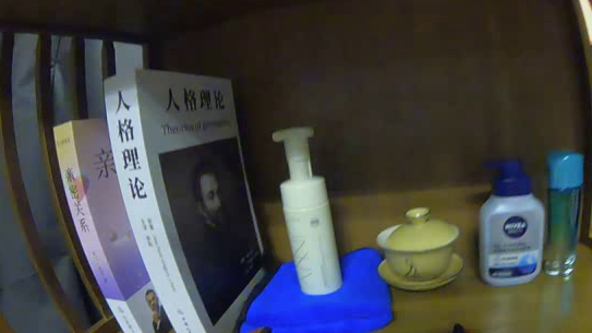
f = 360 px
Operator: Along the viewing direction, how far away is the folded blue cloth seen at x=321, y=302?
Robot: 287 mm
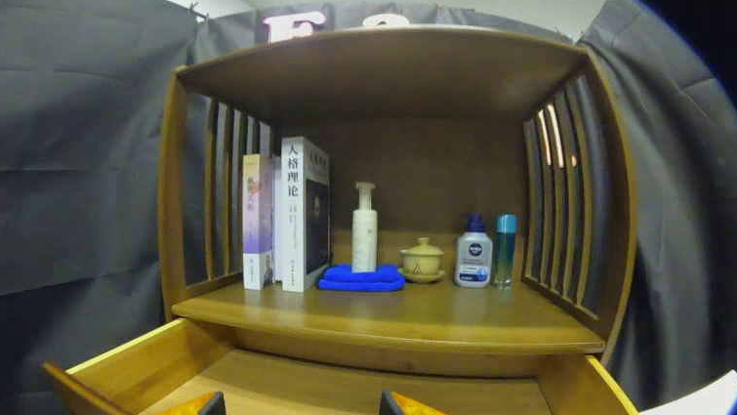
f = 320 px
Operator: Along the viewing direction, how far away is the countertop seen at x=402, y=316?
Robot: 351 mm
